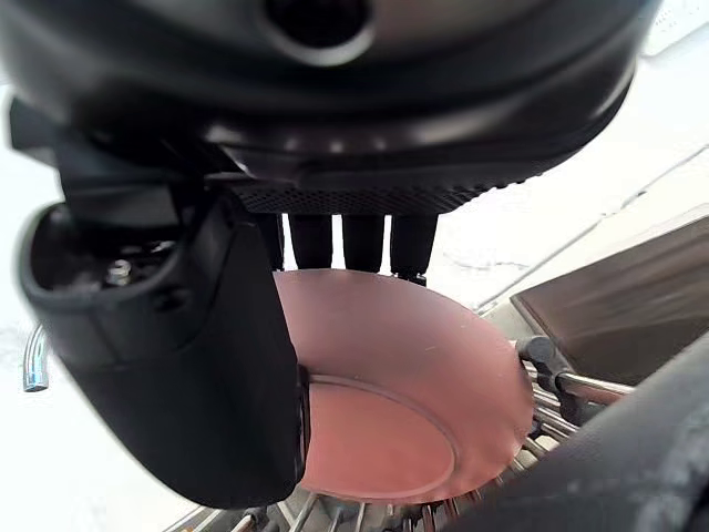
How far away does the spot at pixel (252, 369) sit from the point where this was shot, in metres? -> ~0.063 m
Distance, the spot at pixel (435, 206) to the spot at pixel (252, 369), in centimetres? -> ~6.4 cm
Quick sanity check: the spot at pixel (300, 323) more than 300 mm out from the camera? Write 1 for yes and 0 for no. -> 0
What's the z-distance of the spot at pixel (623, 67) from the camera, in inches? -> ~1.9 in
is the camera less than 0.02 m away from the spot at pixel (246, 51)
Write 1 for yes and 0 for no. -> 0
